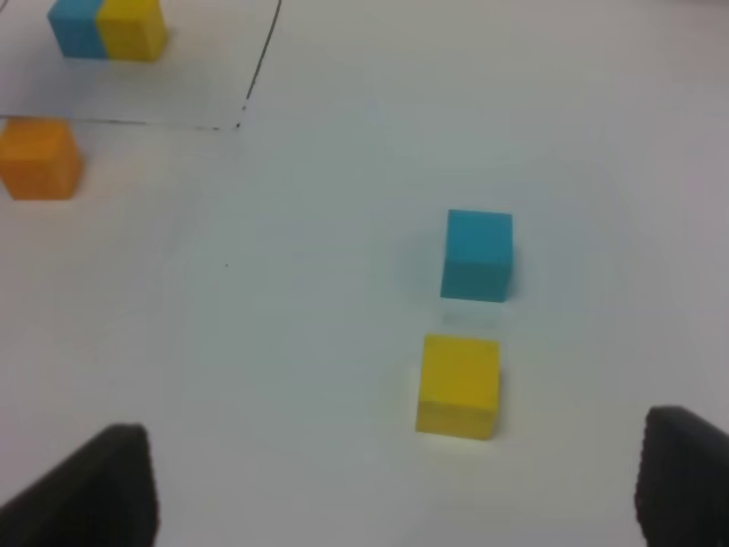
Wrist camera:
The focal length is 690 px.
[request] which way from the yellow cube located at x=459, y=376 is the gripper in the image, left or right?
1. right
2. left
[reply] 2. left
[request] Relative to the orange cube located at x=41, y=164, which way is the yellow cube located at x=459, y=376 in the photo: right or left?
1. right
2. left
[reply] 1. right
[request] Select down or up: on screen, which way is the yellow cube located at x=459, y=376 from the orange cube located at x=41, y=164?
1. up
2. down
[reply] 2. down
